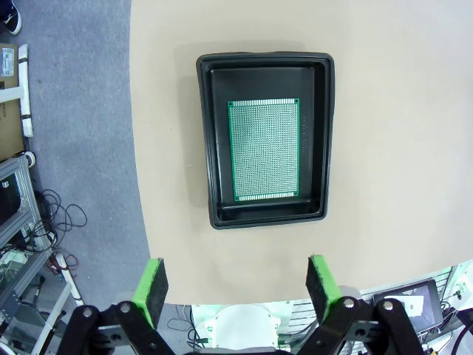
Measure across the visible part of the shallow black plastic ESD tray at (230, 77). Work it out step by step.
True size: about 13.4 cm
Edge pixels: (204, 142), (331, 132)
Size in pixels = sqrt((331 - 204)^2 + (142 - 132)^2) = 127 px
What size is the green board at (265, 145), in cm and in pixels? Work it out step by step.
True size: about 11.8 cm
Edge pixels: (263, 100), (269, 198)
Size in pixels = sqrt((269 - 263)^2 + (198 - 100)^2) = 98 px
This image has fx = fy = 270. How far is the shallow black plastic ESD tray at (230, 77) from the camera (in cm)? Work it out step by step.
Depth = focal length * true size / size in pixels = 270 * 13.4 / 127 = 28.5 cm
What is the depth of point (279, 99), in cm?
28.0
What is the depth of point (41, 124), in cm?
107.8
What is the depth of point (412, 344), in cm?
6.6
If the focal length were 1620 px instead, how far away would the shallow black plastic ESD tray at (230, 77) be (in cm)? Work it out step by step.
Depth = focal length * true size / size in pixels = 1620 * 13.4 / 127 = 170.9 cm
